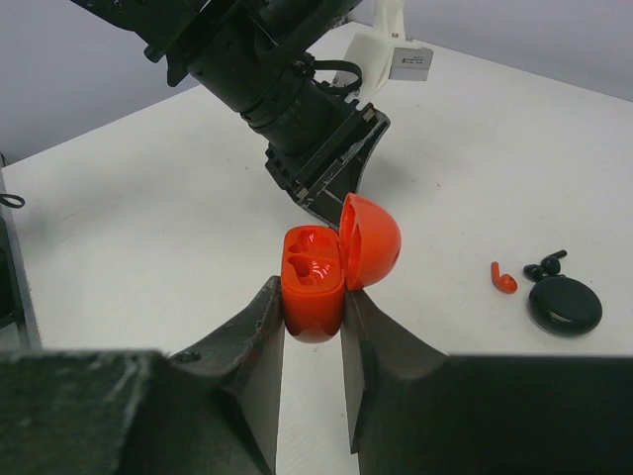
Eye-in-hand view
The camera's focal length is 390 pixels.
> quick check: the point at (x=232, y=346) or the point at (x=429, y=173) closer to cam?
the point at (x=232, y=346)
> Which of these two is further from the camera: the point at (x=554, y=221), the point at (x=617, y=113)?
the point at (x=617, y=113)
> Estimate, in the real 3D scene, the distance from the point at (x=554, y=221) to the point at (x=232, y=346). Don't use digits.
thirty-eight centimetres
> depth of the point at (x=165, y=65)
Don't use digits.
seventy-one centimetres
> How much is the distance from the point at (x=429, y=173) to the point at (x=165, y=65)? Don't use digits.
fifty-five centimetres
